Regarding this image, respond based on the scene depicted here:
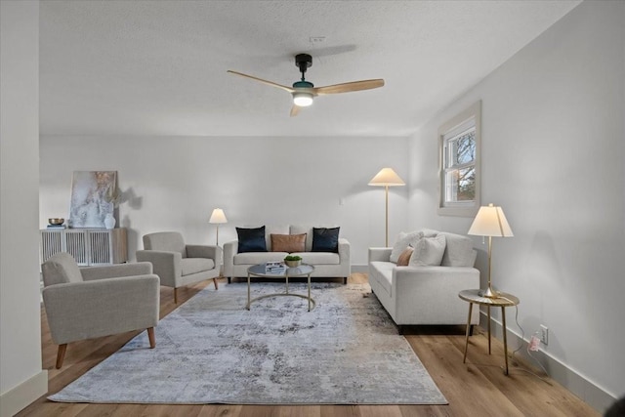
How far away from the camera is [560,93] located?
7.47ft

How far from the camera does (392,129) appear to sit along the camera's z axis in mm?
5496

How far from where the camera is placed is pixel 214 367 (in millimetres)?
2420

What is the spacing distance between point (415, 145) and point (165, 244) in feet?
14.1

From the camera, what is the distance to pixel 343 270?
5.03 m

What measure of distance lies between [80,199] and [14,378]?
488 centimetres

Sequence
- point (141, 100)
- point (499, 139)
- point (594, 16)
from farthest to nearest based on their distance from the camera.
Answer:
point (141, 100), point (499, 139), point (594, 16)

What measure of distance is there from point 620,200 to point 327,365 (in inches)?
81.6

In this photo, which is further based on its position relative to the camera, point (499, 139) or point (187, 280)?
point (187, 280)

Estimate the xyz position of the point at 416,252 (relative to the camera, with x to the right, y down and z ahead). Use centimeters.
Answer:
(105, 44, 337)

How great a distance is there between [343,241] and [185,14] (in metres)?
3.80

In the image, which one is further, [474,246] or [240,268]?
[240,268]

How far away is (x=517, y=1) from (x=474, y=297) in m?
2.00

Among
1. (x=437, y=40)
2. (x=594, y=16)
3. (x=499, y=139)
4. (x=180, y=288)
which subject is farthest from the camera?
(x=180, y=288)

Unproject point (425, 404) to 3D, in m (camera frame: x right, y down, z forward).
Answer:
(0.67, 1.17, 1.99)

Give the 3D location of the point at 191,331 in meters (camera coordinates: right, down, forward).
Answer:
(-1.13, 1.15, 3.12)

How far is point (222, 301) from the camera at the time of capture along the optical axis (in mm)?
4117

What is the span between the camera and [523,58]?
2662 mm

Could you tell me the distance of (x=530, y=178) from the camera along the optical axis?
2.59m

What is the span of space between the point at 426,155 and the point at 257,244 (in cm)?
298

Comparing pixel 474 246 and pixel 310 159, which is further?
pixel 310 159

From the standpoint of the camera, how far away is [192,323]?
10.9 ft

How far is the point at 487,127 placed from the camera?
327 centimetres
